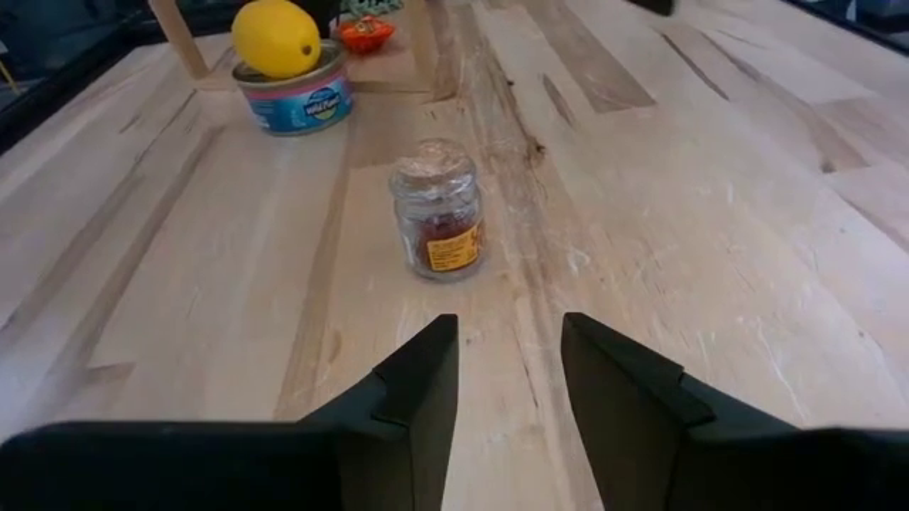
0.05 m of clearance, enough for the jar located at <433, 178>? Yes.
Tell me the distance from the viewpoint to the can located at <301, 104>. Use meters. 0.336 m.
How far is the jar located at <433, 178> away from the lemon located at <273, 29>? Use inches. 7.6 in.
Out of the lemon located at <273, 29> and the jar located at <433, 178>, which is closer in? The jar.
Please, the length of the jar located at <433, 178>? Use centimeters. 6.7 cm.
